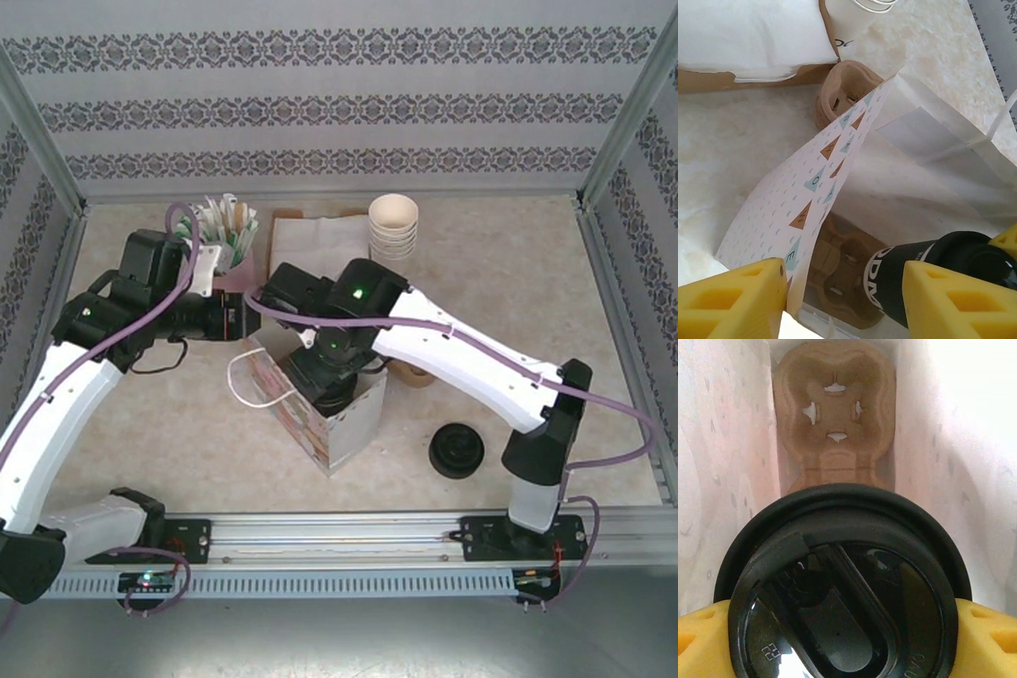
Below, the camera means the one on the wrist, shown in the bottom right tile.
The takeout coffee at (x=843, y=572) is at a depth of 7.4 centimeters.
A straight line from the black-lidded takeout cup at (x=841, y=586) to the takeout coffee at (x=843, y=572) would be 0.4 centimeters long.
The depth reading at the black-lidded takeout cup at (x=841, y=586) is 7.4 centimeters.
